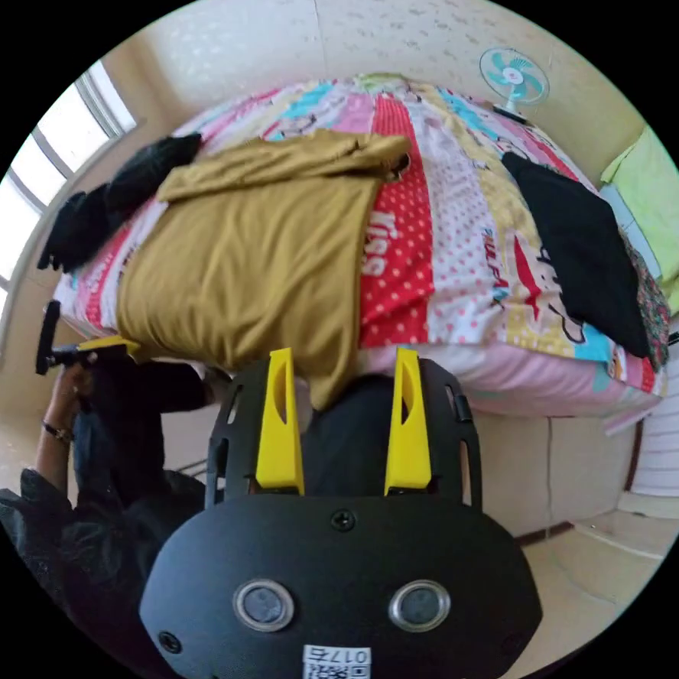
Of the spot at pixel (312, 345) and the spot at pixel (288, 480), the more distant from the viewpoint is the spot at pixel (312, 345).
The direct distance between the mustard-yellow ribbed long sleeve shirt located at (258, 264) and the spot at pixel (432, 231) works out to 19.7 cm.
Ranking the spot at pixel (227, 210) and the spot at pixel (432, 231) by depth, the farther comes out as the spot at pixel (227, 210).
